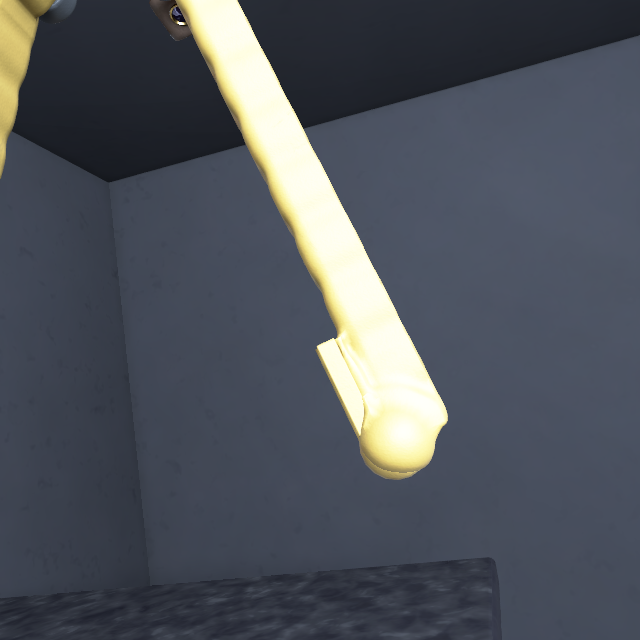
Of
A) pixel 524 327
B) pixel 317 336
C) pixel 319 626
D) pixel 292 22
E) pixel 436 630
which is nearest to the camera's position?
pixel 436 630

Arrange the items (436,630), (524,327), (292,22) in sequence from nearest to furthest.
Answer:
(436,630), (292,22), (524,327)

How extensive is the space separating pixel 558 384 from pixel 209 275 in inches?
45.47

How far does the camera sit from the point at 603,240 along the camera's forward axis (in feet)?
5.637

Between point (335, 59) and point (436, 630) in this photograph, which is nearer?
point (436, 630)

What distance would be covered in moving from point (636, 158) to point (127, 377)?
1.740 metres

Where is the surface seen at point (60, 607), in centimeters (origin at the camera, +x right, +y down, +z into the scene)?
(-46.7, 51.8, 108.3)

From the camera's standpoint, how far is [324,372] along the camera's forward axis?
6.230 ft

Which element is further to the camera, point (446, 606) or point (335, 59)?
point (335, 59)

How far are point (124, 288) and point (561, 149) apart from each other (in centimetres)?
150.1

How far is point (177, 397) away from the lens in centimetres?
202.8

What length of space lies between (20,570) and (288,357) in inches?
36.49

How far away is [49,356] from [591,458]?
61.21 inches

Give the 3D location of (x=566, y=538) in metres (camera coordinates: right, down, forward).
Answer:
(0.682, 0.605, 1.663)

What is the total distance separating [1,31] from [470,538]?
1774 mm

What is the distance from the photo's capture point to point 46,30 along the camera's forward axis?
136.0cm

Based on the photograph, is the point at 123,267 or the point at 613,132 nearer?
the point at 613,132

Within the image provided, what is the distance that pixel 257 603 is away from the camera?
3.042 ft

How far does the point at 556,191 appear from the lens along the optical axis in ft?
5.797

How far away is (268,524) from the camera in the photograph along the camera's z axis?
1.896 m

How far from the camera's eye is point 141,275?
2115 mm

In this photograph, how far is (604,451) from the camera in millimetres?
1661

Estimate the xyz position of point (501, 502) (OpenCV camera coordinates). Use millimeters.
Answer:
(519, 522, 1718)
